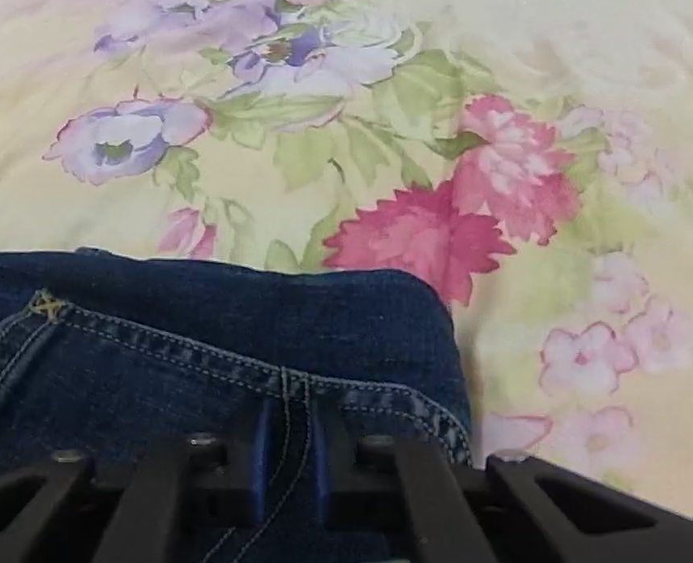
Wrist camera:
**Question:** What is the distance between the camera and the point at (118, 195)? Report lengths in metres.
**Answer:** Looks like 0.250m.

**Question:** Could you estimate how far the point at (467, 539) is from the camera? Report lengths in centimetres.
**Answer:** It's about 6.8cm away.

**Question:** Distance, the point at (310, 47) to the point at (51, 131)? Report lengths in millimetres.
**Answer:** ~149mm

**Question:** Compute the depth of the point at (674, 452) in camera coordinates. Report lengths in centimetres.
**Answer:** Depth: 15.0cm.

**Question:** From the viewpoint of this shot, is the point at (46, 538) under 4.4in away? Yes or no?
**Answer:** yes

